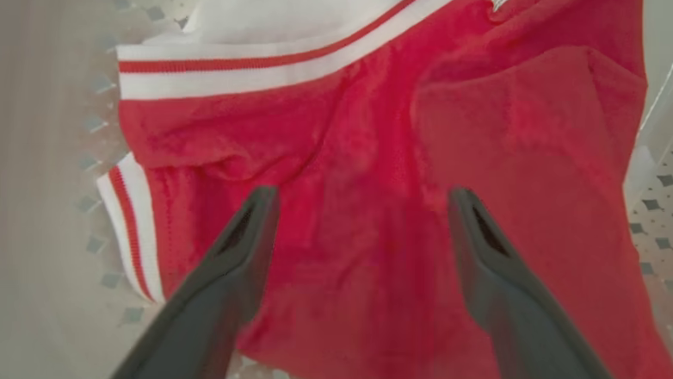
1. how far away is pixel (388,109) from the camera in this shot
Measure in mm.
The camera is 179 mm from pixel (388,109).
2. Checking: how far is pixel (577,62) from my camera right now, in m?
That's 0.172 m.
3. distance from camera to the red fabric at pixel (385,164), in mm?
Somewhere near 175 mm.
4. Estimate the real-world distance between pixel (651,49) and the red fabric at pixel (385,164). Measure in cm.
Approximately 13.8 cm.
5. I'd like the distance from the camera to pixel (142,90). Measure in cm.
Estimated at 12.4 cm.
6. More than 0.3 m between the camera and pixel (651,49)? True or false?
false
